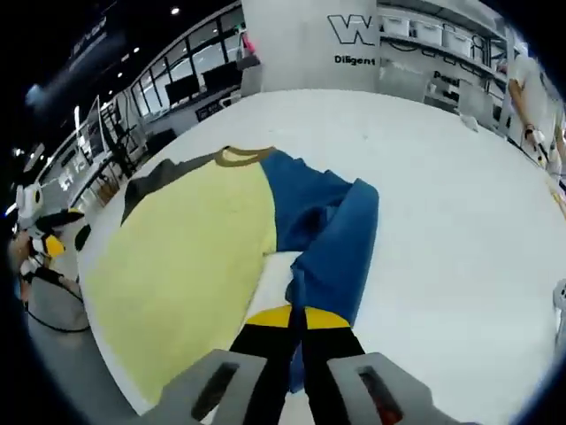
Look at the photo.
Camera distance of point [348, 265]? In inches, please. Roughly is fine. 7
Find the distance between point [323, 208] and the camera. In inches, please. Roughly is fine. 8
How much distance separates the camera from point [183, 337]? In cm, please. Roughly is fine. 14
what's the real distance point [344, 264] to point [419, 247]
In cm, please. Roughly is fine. 9
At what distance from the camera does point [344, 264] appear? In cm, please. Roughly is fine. 17
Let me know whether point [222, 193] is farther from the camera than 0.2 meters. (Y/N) Y
